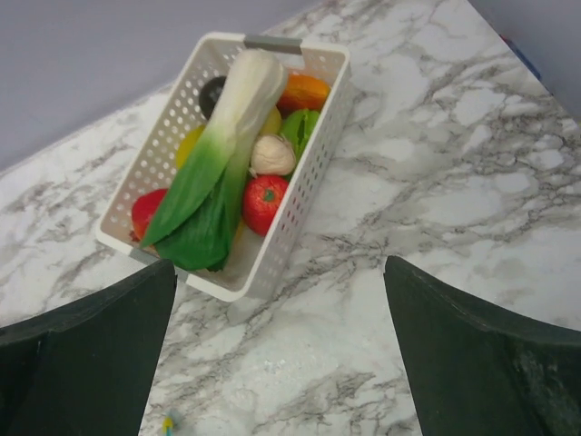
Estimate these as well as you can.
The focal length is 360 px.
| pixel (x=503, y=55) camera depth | 0.419 m |
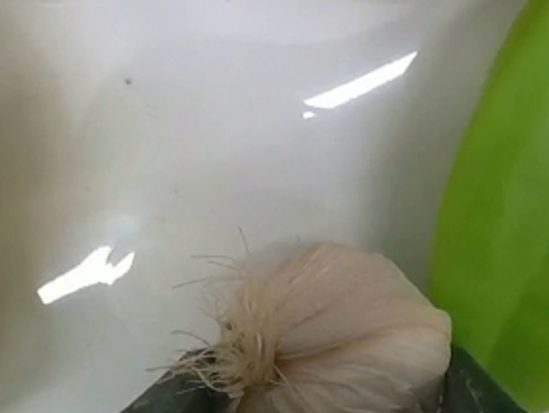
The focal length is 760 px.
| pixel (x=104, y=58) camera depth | 0.160 m |
